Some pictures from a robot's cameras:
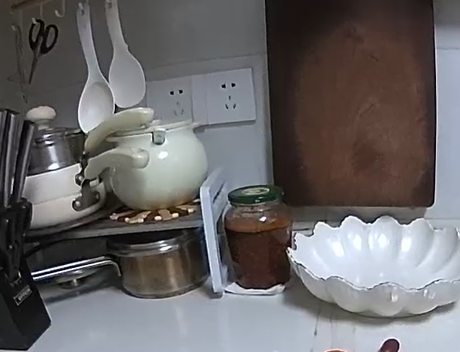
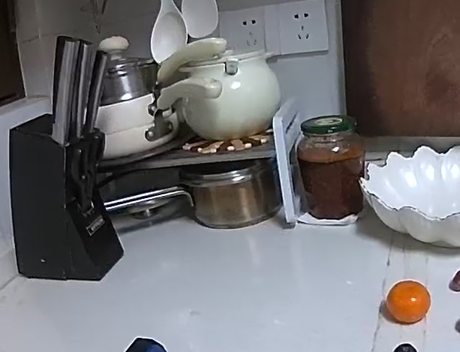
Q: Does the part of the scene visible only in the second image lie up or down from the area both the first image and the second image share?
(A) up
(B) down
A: B
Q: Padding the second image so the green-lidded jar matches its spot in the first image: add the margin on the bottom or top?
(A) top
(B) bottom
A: A
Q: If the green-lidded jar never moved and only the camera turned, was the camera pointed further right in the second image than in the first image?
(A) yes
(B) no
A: B
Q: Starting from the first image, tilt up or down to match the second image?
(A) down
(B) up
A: A
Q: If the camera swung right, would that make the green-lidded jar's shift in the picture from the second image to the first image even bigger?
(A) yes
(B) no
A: A
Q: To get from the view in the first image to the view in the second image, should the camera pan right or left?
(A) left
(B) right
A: A
